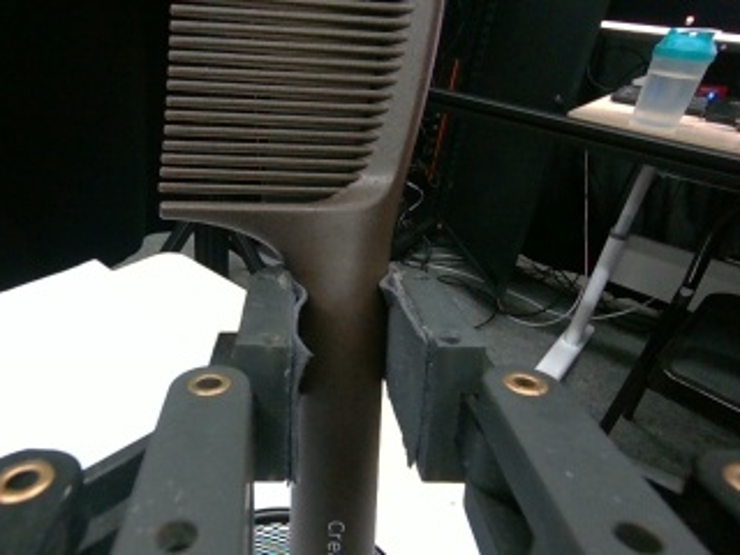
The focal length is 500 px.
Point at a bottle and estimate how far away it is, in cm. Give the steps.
Position in the image: (676, 75)
Edges: (651, 66), (694, 87)
Span in pixels = sqrt((694 - 651)^2 + (87 - 66)^2) = 48 px
Real span: about 7.8 cm
Distance = focal length * real span / span in pixels = 500 * 7.8 / 48 = 81.2 cm
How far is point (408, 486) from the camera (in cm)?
31.3
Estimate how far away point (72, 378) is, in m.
0.370
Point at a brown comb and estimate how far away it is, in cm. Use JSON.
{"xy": [306, 114], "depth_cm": 8.2}
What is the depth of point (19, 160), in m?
0.595
